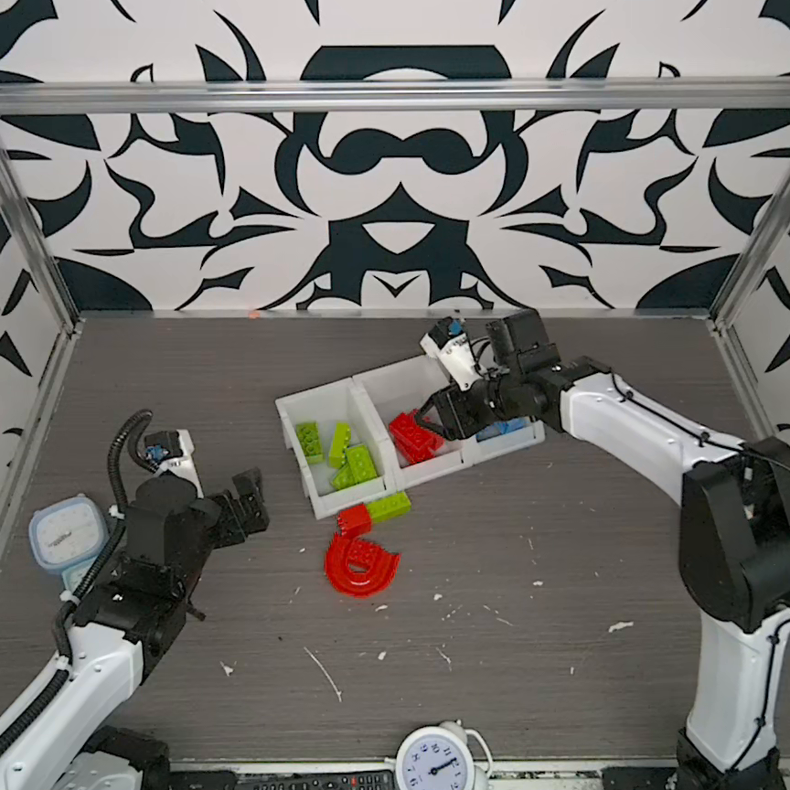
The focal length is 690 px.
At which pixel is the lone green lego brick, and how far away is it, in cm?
(308, 432), 104.4 cm
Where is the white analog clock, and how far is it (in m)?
(442, 769), 0.757 m
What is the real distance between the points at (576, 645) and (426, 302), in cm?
64.4
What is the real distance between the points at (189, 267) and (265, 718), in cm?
74.1
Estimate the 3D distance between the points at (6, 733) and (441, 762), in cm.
47.1
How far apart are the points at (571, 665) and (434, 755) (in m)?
0.208
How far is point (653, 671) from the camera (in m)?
0.849
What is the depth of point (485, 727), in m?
0.809
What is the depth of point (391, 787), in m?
0.761
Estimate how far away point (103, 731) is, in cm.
68.2
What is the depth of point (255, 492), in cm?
77.4
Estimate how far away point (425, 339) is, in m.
0.897
